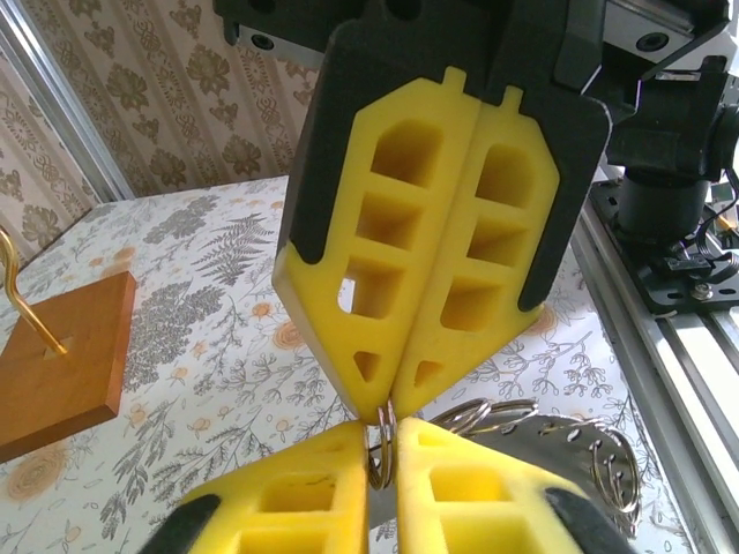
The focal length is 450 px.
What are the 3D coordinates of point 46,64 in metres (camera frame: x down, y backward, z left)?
(-0.322, -0.670, 0.492)

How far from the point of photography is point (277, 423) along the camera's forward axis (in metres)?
0.331

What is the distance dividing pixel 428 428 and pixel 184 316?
0.425m

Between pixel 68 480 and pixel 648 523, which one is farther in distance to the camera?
pixel 68 480

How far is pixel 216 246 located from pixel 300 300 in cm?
52.2

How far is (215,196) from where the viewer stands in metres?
0.687

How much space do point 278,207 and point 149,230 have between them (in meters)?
0.196

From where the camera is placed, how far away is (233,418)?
1.125ft

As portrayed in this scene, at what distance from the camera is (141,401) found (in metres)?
0.376

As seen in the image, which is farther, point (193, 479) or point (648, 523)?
point (193, 479)

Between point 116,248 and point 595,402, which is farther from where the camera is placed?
point 116,248

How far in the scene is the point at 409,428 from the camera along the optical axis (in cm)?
8.5

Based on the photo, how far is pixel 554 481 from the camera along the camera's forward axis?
0.066 metres

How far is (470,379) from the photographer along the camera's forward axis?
12.85 inches

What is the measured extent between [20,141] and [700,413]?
2.831 feet

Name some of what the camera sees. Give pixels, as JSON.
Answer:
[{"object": "thin metal keyring", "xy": [385, 444]}, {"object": "flat metal strip", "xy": [554, 443]}]

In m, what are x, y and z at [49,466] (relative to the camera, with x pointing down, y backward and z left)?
(0.145, -0.342, 0.249)

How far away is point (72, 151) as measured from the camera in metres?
0.735
